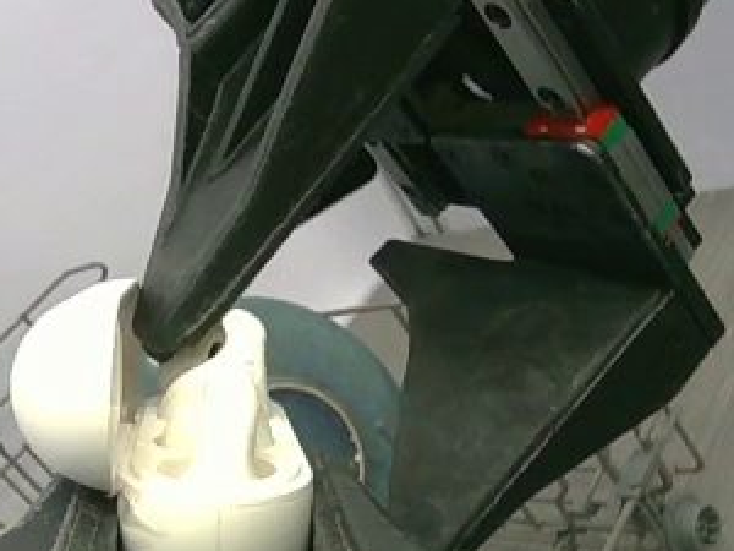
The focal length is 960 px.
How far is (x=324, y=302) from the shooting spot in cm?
100.8

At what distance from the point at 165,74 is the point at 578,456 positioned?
76.4cm

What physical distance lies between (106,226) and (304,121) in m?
0.713

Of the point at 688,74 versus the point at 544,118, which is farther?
the point at 688,74

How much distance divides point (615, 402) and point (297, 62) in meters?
0.095

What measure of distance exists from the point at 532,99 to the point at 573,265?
40 millimetres

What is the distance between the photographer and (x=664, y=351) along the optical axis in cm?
20.2

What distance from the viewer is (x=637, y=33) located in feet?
0.704

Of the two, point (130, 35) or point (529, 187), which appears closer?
point (529, 187)

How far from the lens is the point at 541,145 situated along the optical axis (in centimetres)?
19.3

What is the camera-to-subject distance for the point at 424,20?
0.162 m

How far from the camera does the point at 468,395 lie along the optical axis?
8.16 inches

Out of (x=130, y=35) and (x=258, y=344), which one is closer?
(x=258, y=344)

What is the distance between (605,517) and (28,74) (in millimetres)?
572

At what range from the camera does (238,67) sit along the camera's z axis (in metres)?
0.194

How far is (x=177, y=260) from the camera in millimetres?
149

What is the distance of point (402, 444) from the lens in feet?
0.677

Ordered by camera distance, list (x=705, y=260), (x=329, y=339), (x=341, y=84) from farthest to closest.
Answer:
(x=705, y=260) → (x=329, y=339) → (x=341, y=84)

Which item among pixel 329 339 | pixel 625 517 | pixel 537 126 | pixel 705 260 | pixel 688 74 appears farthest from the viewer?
pixel 688 74

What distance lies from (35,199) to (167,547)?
0.728 meters

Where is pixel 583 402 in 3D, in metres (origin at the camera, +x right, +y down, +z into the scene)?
(0.042, 0.025, 0.193)

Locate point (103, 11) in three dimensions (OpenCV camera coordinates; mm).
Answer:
(-234, -234, 848)

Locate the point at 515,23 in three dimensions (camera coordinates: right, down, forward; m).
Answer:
(0.026, -0.045, 0.182)
